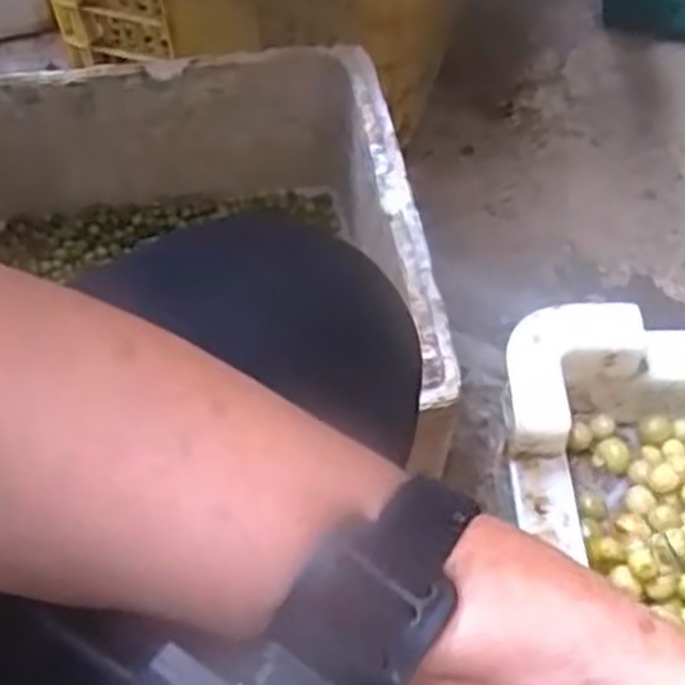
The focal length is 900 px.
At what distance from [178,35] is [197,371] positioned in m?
0.733

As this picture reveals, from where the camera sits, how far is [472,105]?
976 mm

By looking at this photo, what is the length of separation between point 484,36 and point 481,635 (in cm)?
84.5

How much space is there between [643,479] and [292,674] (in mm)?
213

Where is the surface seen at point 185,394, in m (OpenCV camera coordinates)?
(-0.043, 0.013, 0.247)

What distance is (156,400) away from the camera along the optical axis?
242mm

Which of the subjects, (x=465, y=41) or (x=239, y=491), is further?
(x=465, y=41)

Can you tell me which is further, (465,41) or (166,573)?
(465,41)

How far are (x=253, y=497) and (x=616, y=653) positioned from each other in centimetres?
9.5

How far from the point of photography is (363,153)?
727 millimetres

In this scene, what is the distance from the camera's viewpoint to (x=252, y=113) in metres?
0.809

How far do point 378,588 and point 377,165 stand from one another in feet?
1.690

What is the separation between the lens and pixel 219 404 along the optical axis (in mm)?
248

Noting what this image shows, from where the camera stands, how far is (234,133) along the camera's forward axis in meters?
0.830

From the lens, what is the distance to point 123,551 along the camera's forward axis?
0.771ft

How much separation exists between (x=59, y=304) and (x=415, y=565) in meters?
0.124

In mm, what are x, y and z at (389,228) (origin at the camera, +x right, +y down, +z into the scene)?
(35, -87, 662)

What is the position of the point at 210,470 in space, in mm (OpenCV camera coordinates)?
(-34, 32, 236)

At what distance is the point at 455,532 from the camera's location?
0.233 m

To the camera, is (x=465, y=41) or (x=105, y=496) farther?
(x=465, y=41)

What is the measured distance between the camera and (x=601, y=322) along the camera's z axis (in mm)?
380
